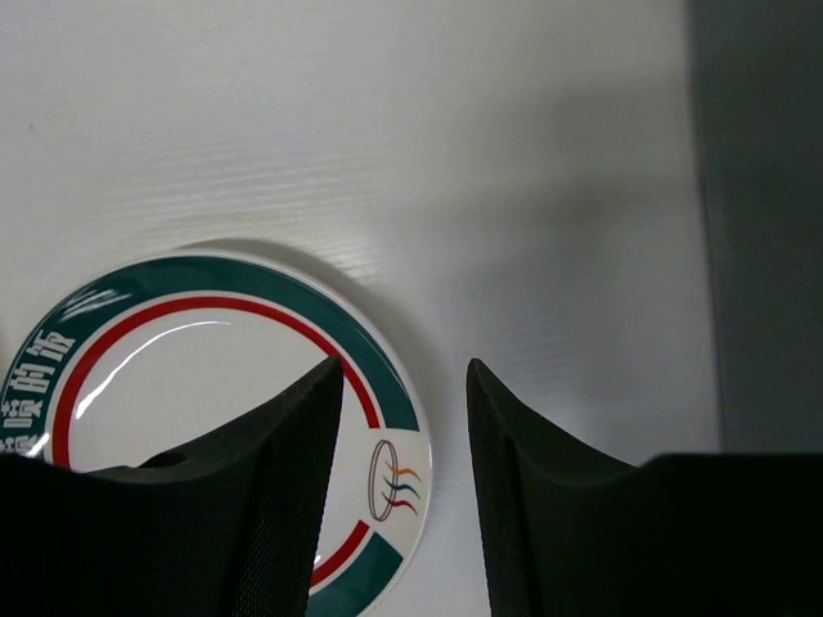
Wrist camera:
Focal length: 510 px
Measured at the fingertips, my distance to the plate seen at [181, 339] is fourteen centimetres.
